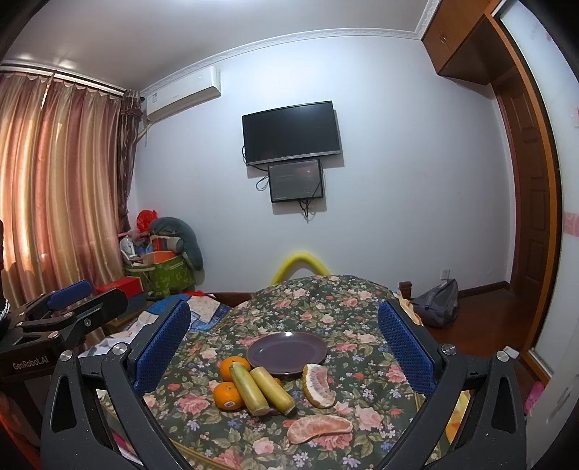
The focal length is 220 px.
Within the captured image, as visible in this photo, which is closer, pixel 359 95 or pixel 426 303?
pixel 426 303

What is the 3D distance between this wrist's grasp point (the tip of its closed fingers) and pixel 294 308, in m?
0.649

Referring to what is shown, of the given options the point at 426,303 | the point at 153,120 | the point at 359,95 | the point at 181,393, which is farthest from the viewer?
the point at 153,120

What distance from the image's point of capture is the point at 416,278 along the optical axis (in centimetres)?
159.8

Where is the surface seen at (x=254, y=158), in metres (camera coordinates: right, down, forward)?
(-0.221, -0.626, 1.639)

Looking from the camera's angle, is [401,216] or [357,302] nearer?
[357,302]

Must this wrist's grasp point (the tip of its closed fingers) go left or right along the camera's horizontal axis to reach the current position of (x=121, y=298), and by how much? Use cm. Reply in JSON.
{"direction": "left", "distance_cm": 20.4}

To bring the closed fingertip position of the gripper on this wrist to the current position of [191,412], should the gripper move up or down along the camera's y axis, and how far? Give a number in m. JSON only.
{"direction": "down", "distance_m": 0.281}

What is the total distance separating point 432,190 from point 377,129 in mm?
646

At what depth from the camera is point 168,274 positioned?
162.8 cm

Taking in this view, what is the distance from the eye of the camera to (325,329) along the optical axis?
2.073 ft

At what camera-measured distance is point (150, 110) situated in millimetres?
1700

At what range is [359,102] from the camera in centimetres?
146.1

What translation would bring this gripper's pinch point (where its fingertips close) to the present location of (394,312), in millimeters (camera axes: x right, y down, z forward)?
(52, -2, -36)

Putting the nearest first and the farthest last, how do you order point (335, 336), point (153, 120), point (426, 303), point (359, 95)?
point (335, 336) → point (426, 303) → point (359, 95) → point (153, 120)

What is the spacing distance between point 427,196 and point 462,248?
0.576 m

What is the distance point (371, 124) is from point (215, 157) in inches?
51.90

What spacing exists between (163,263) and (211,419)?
5.134 feet

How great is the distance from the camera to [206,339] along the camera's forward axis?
22.77 inches

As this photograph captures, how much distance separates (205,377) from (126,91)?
9.016 feet

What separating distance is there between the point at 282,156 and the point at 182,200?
1004mm

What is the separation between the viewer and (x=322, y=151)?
60.20 inches

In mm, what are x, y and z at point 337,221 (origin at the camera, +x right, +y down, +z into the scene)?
(410, -141, 1661)

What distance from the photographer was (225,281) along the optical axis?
1927 millimetres

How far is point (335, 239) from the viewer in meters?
1.686

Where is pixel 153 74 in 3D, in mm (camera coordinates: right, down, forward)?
(-1350, -1730, 1565)

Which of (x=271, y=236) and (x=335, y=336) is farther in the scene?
(x=271, y=236)
